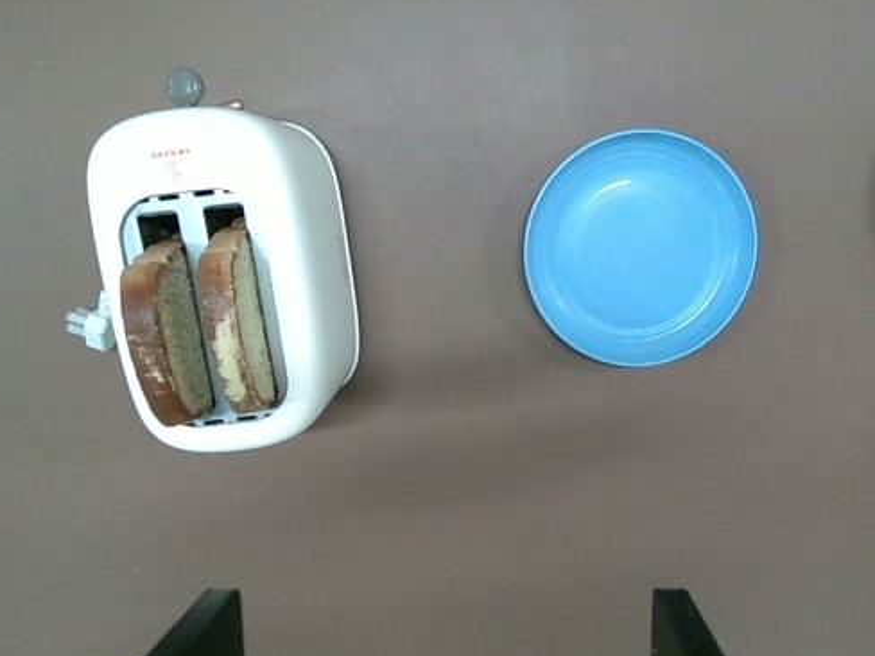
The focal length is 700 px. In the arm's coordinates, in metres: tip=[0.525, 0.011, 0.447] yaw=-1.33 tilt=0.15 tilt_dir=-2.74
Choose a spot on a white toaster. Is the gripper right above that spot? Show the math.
White toaster: at (183, 172)
Where the gripper would land: (469, 292)
Gap right in the image ≈ -0.170 m
Gap up in the image ≈ 0.105 m
Image right, in the arm's axes = (cos(yaw), sin(yaw)) = (cos(-1.33), sin(-1.33)) = (0.238, -0.971)
Image up, in the arm's axes = (-sin(yaw), cos(yaw)) = (0.971, 0.238)
Move = gap right × image right + gap up × image up = -0.170 × (0.238, -0.971) + 0.105 × (0.971, 0.238) = (0.061, 0.190) m
Target = tip + move = (0.525, 0.011) + (0.061, 0.190) = (0.586, 0.201) m
Distance to move = √(0.061² + 0.190²) = 0.200 m
Lined up (within 0.02 m)? 0.200 ≥ 0.02, so no
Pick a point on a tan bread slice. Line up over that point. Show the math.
Tan bread slice: at (158, 307)
Where the gripper would land: (469, 292)
Gap right in the image ≈ -0.170 m
Gap up in the image ≈ 0.030 m (as if seen from straight overhead; perspective puts the point's pixel below the landing spot)
Image right, in the arm's axes = (cos(yaw), sin(yaw)) = (cos(-1.33), sin(-1.33)) = (0.238, -0.971)
Image up, in the arm's axes = (-sin(yaw), cos(yaw)) = (0.971, 0.238)
Move = gap right × image right + gap up × image up = -0.170 × (0.238, -0.971) + 0.030 × (0.971, 0.238) = (-0.011, 0.172) m
Target = tip + move = (0.525, 0.011) + (-0.011, 0.172) = (0.514, 0.183) m
Distance to move = √((-0.011)² + 0.172²) = 0.172 m
Already lined up (within 0.02 m)? 0.172 ≥ 0.02, so no
